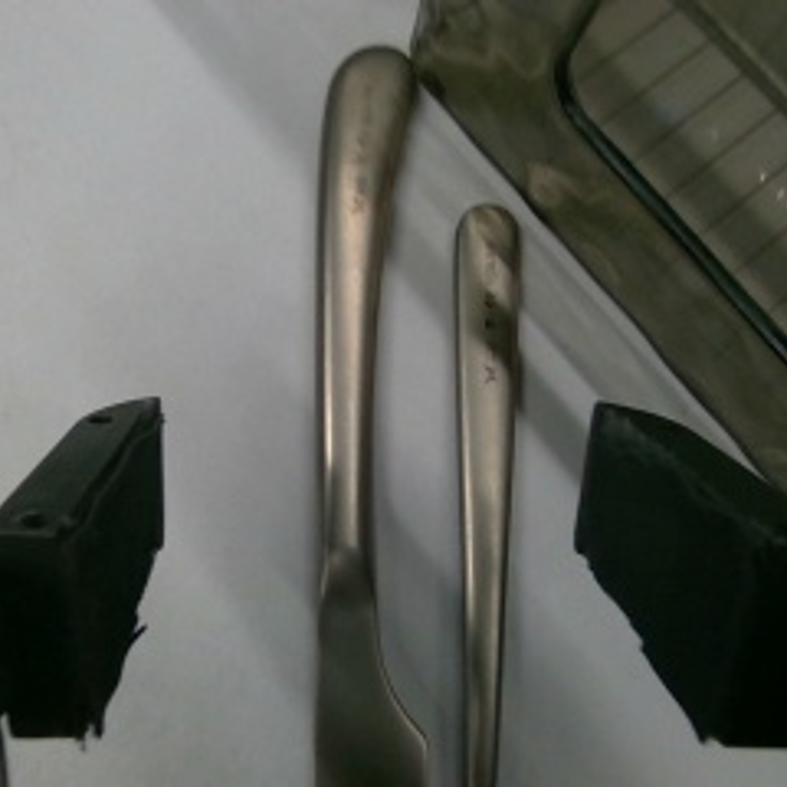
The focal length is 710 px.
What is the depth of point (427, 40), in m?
0.140
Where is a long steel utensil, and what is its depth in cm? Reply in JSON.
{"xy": [372, 746], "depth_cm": 12.7}
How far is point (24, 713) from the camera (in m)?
0.067
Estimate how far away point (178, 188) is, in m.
0.148
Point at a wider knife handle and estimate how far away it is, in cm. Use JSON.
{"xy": [372, 86], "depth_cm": 14.6}
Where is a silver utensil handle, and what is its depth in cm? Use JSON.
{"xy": [486, 237], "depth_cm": 14.3}
